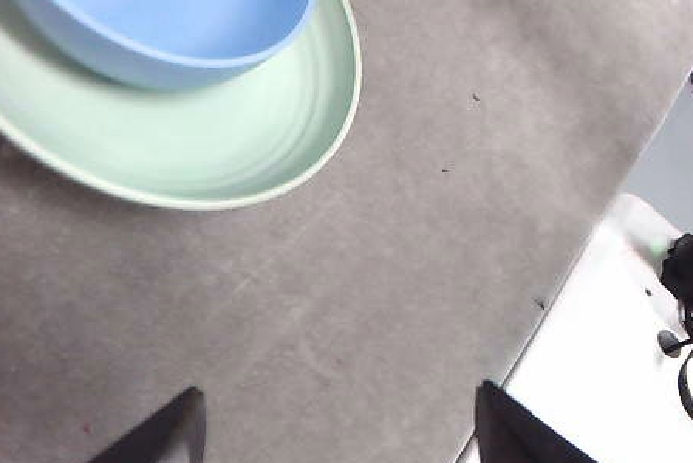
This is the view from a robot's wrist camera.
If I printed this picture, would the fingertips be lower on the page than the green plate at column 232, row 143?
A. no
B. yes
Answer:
B
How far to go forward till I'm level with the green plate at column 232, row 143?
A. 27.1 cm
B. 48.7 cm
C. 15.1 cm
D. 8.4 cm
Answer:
A
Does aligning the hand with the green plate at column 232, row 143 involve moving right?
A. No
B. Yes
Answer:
A
